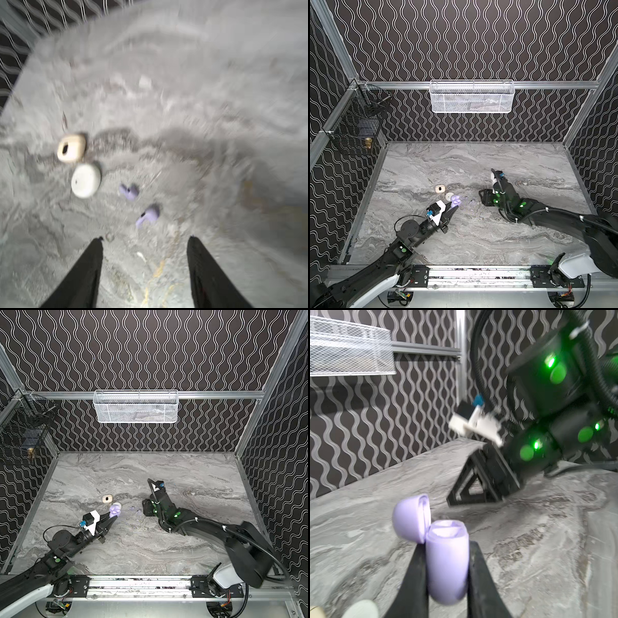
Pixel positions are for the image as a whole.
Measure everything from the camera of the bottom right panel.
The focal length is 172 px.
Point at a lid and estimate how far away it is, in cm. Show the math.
Location: (412, 518)
Edges: (392, 522), (431, 517)
Span in pixels = √((431 − 392)² + (522 − 517)²) = 39 px
Actual span ≈ 1.9 cm
Depth = focal length × actual span / span in pixels = 172 × 1.9 / 39 = 8.4 cm
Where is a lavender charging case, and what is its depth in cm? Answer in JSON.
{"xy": [447, 566], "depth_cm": 7.1}
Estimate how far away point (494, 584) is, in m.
0.068
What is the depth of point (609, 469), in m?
0.594
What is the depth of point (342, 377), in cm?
53.4
